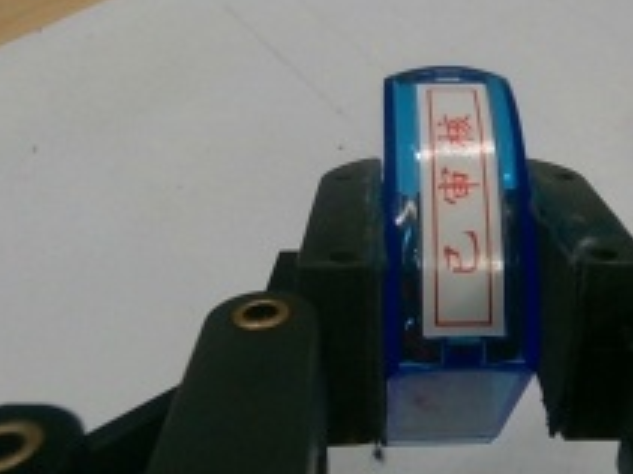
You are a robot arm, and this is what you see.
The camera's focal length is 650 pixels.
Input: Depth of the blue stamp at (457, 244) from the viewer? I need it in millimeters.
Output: That's 94 mm.
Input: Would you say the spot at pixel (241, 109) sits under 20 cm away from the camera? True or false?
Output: False.
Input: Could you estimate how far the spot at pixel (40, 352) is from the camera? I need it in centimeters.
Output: The camera is 23 cm from the spot at pixel (40, 352).
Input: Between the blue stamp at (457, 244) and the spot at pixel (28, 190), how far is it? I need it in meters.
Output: Roughly 0.23 m.
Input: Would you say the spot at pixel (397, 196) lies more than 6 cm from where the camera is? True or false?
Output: True.
